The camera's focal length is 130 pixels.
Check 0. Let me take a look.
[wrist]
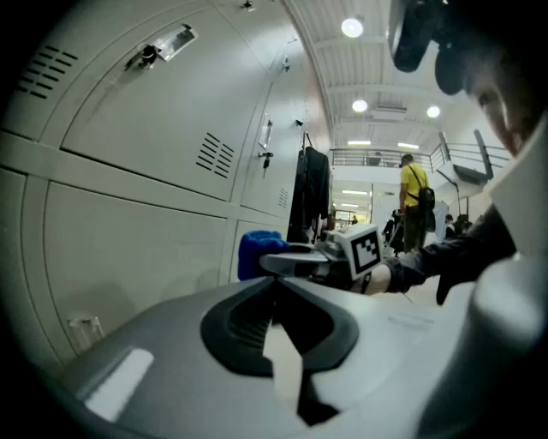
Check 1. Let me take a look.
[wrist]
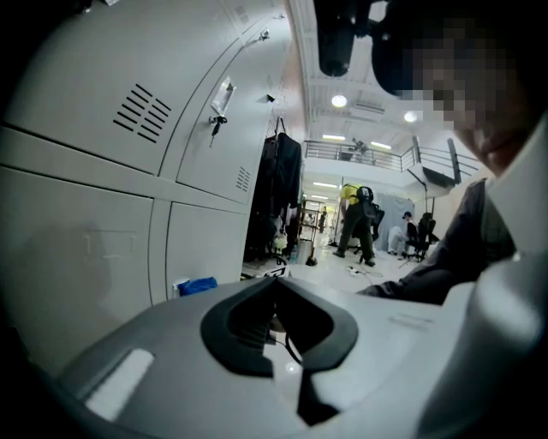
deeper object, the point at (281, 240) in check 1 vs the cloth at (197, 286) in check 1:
The point at (281, 240) in check 1
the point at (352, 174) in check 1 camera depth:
3.49 m
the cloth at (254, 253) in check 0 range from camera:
0.18 m
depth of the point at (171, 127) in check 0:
0.13 m
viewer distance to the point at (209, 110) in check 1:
0.19 m
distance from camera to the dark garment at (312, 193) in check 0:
1.04 m
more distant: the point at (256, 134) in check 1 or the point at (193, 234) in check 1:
The point at (256, 134) in check 1
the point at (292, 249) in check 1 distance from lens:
1.44 m
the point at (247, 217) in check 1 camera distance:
0.44 m
